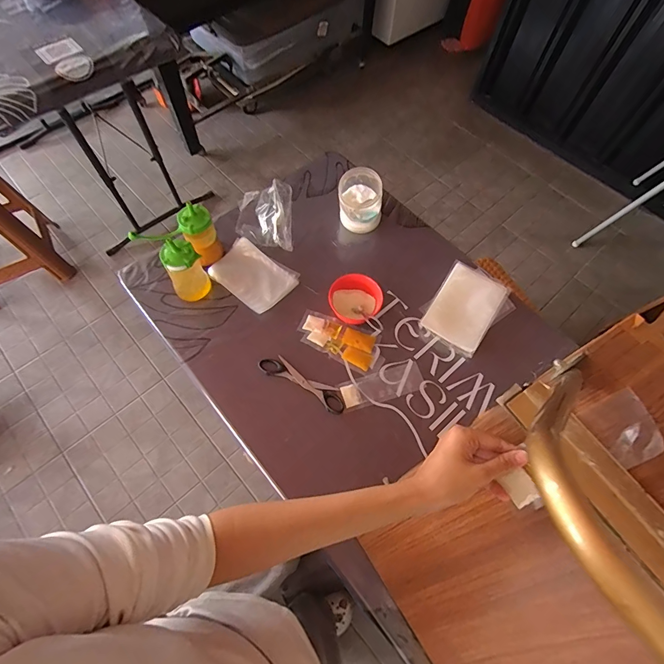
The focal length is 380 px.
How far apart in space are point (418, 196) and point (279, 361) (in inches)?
56.62

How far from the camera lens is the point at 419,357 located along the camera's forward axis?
0.73 m

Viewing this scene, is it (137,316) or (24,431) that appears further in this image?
(137,316)

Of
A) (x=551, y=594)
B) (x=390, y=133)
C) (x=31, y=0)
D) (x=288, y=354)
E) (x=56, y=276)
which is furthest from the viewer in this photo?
(x=390, y=133)

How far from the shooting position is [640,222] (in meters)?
1.79

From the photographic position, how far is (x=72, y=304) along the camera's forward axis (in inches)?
61.90

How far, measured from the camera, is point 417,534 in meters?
0.51

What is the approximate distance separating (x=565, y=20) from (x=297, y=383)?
2072 millimetres

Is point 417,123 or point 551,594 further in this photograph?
point 417,123

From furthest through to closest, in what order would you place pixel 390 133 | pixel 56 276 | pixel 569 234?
pixel 390 133 > pixel 569 234 > pixel 56 276

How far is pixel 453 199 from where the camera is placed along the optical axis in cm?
185.7

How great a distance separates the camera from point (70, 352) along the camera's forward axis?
4.813 feet

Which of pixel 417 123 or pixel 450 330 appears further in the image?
pixel 417 123

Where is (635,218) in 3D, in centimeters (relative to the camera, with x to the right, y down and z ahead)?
(143.6, -53.5, 180.7)

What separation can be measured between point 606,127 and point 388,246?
1689 millimetres

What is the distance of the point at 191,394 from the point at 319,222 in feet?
2.81

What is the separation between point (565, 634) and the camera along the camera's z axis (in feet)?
1.31

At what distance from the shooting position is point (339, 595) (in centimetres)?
113.1

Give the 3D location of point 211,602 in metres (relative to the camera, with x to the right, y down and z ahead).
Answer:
(-0.123, 0.275, 0.394)

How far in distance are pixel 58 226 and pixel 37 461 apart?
1.04 metres

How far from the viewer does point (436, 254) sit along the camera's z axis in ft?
2.68

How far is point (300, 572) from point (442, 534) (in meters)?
0.87

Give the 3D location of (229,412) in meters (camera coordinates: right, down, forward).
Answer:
(-0.180, 0.141, 0.679)
